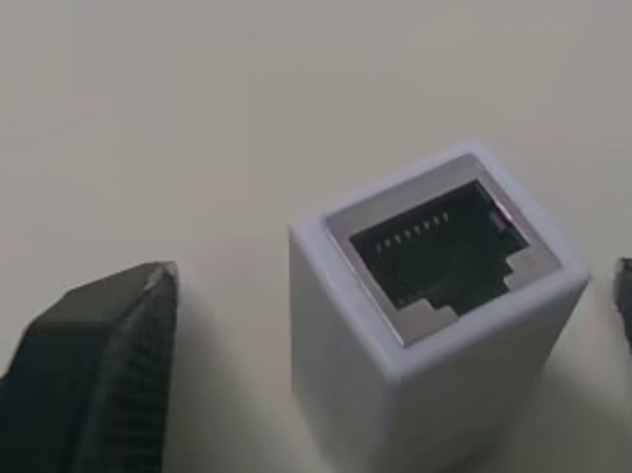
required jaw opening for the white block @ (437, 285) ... 3.0 cm.
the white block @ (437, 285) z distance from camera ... 8.2 cm.
